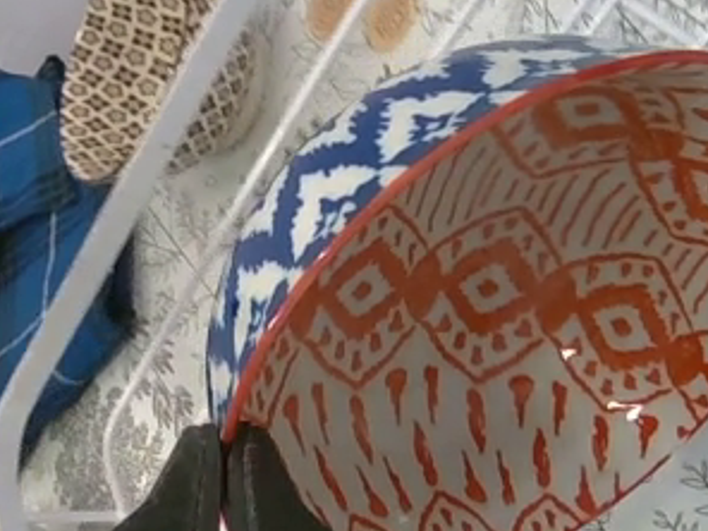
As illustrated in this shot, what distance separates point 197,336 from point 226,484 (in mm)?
313

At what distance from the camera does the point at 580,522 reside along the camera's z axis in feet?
0.675

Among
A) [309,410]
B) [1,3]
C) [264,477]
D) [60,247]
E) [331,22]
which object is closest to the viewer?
[264,477]

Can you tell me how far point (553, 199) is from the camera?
0.645ft

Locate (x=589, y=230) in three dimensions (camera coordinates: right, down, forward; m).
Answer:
(0.048, -0.007, 0.201)

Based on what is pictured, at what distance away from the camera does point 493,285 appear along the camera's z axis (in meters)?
0.203

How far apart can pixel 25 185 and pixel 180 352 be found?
173 mm

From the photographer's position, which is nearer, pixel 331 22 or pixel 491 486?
pixel 491 486

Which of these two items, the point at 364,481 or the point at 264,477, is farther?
the point at 364,481

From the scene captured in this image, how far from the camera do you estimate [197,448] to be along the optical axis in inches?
4.95

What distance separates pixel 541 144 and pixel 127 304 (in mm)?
327

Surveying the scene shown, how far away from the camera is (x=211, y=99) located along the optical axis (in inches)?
15.24

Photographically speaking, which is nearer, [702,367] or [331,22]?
[702,367]

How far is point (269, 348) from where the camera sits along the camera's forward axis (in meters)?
0.131

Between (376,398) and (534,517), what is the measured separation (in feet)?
0.147

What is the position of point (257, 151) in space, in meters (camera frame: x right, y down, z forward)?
(-0.044, -0.050, 0.422)

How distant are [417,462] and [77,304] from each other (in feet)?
0.404

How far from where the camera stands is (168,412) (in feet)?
1.405

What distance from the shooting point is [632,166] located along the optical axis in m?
0.190

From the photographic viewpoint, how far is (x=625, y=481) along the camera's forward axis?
8.17 inches

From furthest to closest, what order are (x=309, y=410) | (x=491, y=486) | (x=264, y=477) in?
(x=491, y=486)
(x=309, y=410)
(x=264, y=477)

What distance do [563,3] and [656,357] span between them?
0.145 m

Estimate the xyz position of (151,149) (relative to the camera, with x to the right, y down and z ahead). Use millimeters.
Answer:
(-55, -31, 252)
